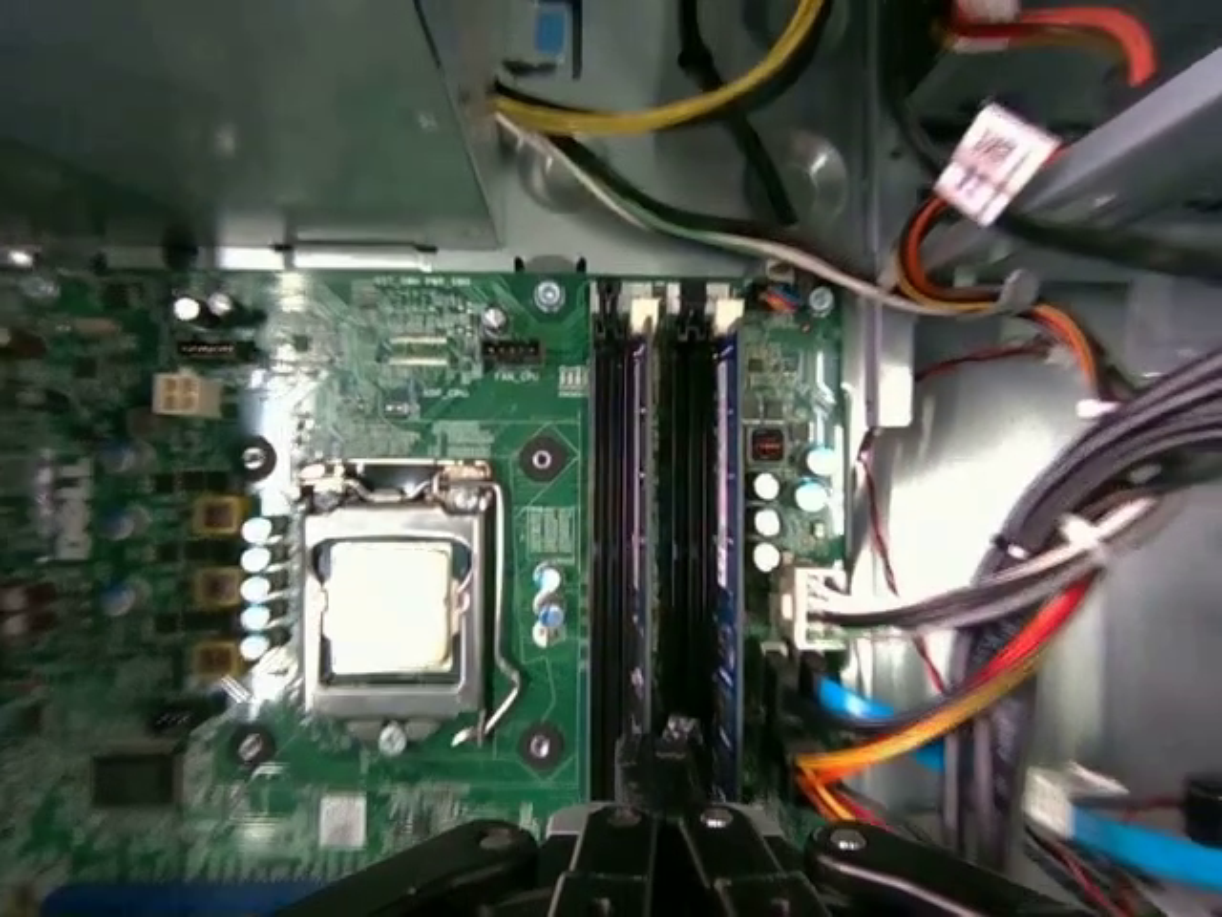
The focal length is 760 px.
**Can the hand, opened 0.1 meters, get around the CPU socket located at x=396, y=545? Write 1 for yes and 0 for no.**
1

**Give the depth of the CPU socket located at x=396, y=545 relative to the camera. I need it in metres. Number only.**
0.193

